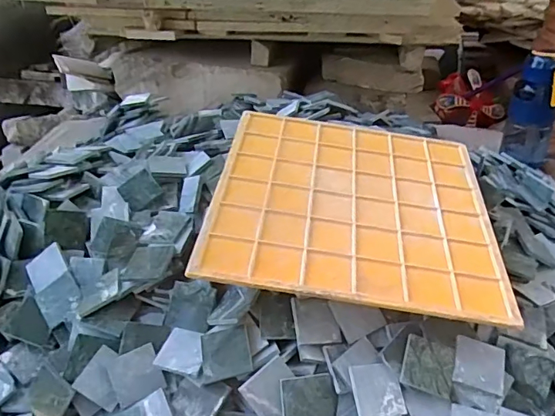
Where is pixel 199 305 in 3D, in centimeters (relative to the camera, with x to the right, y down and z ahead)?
(-8.5, 10.6, 52.2)

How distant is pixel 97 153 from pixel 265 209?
1.131 feet

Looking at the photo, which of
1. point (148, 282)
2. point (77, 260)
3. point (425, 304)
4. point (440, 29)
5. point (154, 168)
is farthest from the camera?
point (440, 29)

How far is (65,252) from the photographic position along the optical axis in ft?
1.954

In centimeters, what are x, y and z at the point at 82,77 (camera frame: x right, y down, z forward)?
(-48.0, -32.1, 118.5)

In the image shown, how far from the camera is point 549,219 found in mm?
682

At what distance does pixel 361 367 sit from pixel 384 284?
0.083 metres

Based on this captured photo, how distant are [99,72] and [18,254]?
73.6 cm

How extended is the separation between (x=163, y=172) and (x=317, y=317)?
306 mm

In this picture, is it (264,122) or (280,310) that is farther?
(264,122)

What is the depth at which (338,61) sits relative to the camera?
1288 mm

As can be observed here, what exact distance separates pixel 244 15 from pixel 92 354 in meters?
0.804

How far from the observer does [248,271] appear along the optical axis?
47.2 centimetres

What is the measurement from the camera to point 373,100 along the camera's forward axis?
46.95 inches

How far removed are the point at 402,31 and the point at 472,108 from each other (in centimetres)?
33.7

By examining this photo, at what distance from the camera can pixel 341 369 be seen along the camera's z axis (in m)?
0.465

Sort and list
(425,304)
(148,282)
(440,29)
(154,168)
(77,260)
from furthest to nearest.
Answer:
(440,29) > (154,168) > (77,260) > (148,282) > (425,304)

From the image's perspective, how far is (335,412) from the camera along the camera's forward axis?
456mm

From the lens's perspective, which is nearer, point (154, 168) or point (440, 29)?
point (154, 168)

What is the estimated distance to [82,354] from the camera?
506 millimetres

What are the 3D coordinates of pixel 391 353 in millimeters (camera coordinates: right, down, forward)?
(114, 145, 471)

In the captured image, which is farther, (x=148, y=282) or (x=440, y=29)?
(x=440, y=29)

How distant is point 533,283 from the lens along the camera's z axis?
56.6cm
